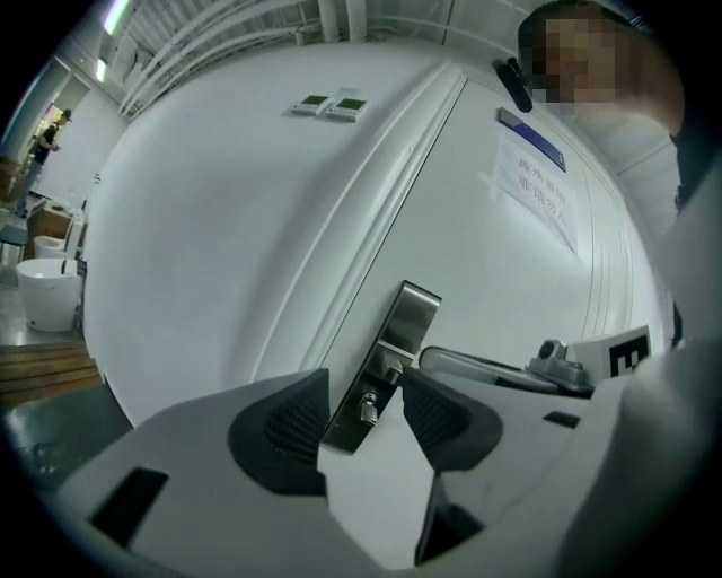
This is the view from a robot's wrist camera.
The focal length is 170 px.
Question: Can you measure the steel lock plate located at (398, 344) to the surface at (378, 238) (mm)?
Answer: 172 millimetres

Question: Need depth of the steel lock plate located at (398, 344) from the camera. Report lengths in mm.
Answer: 249 millimetres

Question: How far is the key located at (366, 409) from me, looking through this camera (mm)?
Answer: 235 millimetres

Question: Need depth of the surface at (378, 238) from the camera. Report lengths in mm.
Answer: 273 millimetres

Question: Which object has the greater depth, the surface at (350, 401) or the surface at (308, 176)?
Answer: the surface at (308, 176)

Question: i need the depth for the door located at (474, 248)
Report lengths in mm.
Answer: 270 millimetres

